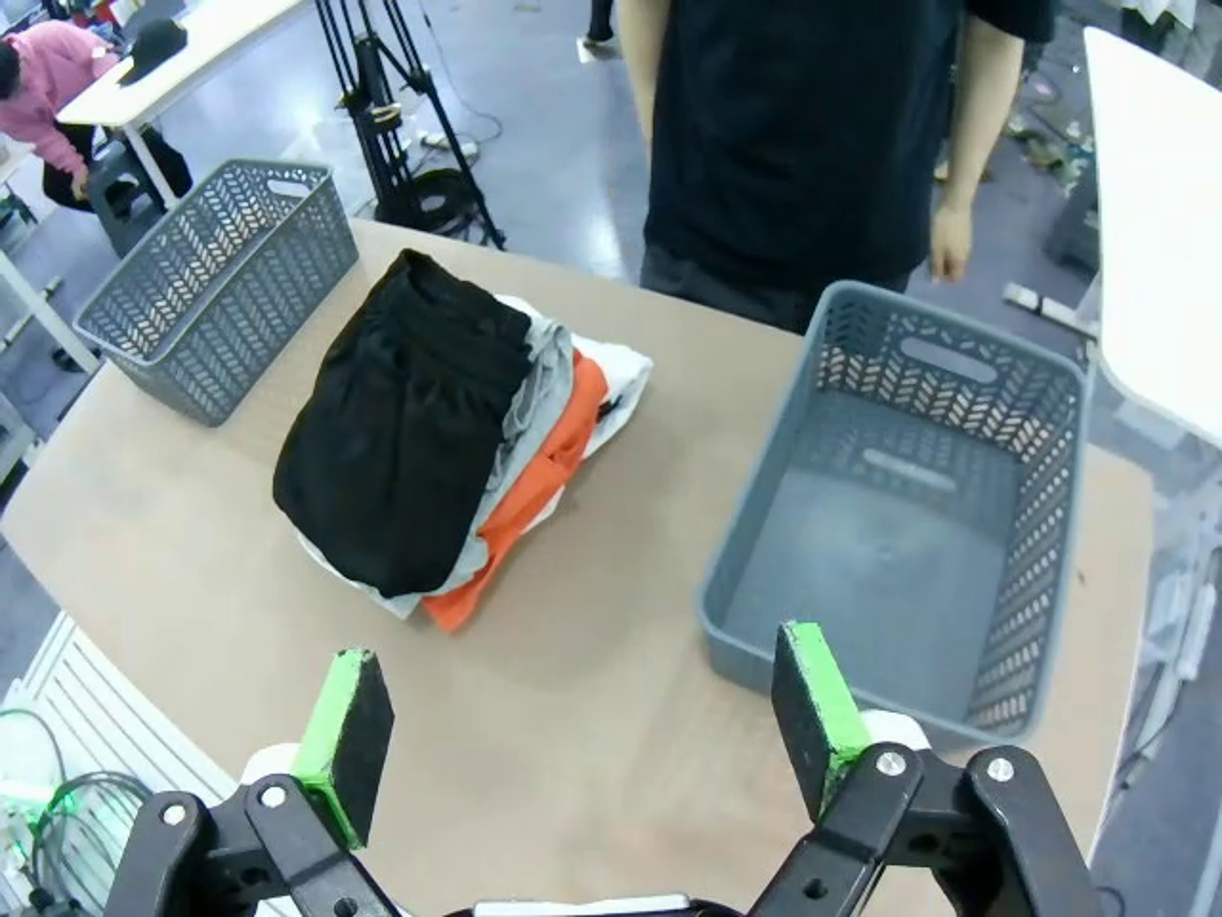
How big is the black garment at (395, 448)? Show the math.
True span ~ 22.4 cm
Edge pixels: (338, 569), (473, 285)
Span in pixels = sqrt((473 - 338)**2 + (569 - 285)**2) = 314 px
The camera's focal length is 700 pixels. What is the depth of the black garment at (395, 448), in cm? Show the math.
Distance = focal length * true span / span in pixels = 700 * 22.4 / 314 = 49.9 cm
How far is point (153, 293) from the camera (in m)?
0.710
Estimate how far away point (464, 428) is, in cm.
44.6
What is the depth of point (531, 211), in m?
2.125
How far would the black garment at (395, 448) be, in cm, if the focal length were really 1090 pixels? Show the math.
Distance = focal length * true span / span in pixels = 1090 * 22.4 / 314 = 77.8 cm
